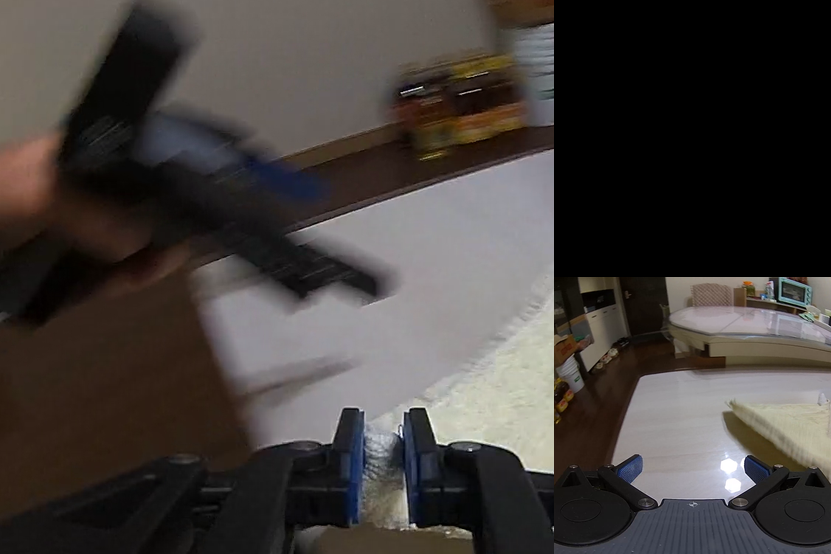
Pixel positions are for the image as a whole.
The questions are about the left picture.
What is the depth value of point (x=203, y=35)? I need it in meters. It's about 1.868m away.
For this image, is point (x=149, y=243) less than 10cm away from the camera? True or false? false
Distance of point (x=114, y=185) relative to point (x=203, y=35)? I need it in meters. About 1.851m.
